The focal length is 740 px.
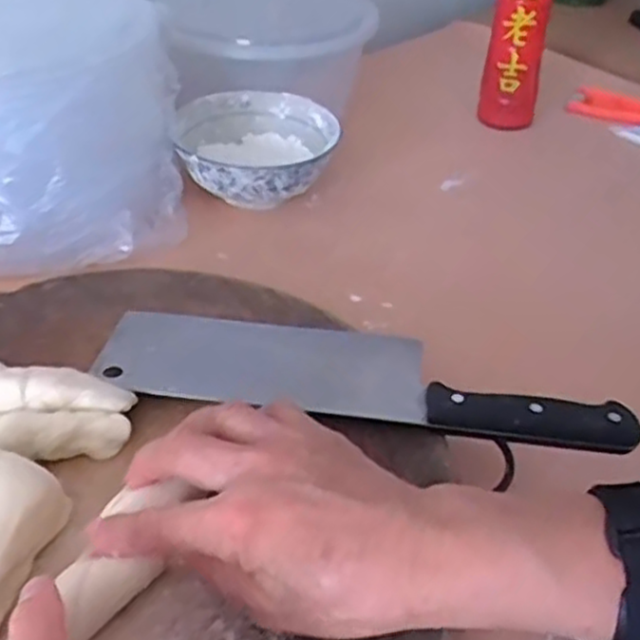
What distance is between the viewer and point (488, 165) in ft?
2.919

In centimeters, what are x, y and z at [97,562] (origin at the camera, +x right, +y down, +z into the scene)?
(-8.9, 9.7, 31.0)

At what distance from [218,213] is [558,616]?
0.447 meters

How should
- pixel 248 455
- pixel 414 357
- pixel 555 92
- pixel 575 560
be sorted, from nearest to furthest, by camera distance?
pixel 575 560 < pixel 248 455 < pixel 414 357 < pixel 555 92

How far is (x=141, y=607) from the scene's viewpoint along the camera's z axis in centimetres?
32.0

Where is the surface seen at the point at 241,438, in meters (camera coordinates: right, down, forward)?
(-0.033, 0.050, 0.322)

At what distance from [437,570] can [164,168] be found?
42.0cm

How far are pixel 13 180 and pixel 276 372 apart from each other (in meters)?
0.236

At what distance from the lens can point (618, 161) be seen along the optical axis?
81.0 centimetres

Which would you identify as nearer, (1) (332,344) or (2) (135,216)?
(1) (332,344)

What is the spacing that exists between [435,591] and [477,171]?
72.0 cm

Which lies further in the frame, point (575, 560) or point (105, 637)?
point (105, 637)

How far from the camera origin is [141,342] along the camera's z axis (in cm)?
43.3

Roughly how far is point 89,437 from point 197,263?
0.789ft

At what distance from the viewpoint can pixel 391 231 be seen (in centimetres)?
109.5

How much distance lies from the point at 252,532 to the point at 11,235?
0.337 m

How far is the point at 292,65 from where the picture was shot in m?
0.690

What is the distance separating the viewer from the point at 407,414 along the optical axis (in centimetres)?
39.4

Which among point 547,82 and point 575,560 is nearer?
point 575,560

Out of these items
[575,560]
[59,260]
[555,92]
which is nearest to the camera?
[575,560]

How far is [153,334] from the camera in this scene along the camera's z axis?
441mm

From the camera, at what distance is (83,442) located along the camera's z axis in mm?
372

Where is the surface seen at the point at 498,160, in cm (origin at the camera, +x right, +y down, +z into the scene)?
(21.5, -19.2, 88.1)
